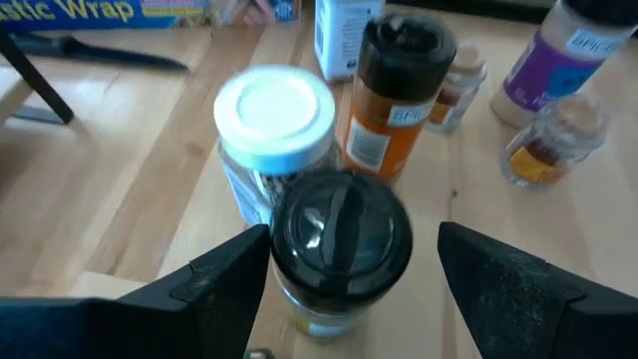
> In a mirror-image copy of this photo, is the white-lidded jar @ [274, 114] to the right or left of the orange jar @ [388, 110]?
A. left
B. right
B
> If the image is turned a quarter turn clockwise, does the orange jar @ [388, 110] end up higher or lower than the white-lidded jar @ [274, 114]?
A. higher
B. lower
B
> Is `depth(the black-lidded spice jar @ [339, 239]) - depth(the orange jar @ [388, 110])` negative or positive?
A. positive
B. negative
B
> With y measured upward from the image's bottom edge, which of the white-lidded jar @ [274, 114] or the black-lidded spice jar @ [339, 239] comes first when sorting by y descending?
A. the white-lidded jar
B. the black-lidded spice jar
A
